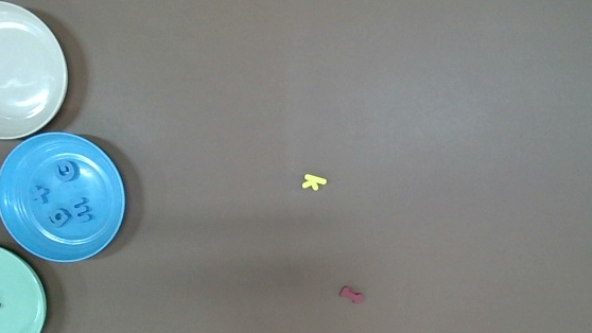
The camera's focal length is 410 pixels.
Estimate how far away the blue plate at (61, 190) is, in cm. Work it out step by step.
True size ≈ 20.0 cm
Edges: (14, 150), (107, 244)
Apparent size = √((107 − 14)² + (244 − 150)²) = 132 px
Depth = focal length × true size / apparent size = 410 × 20.0 / 132 = 62.1 cm
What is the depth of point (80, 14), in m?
0.612
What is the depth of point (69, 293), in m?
0.661
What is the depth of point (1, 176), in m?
0.620
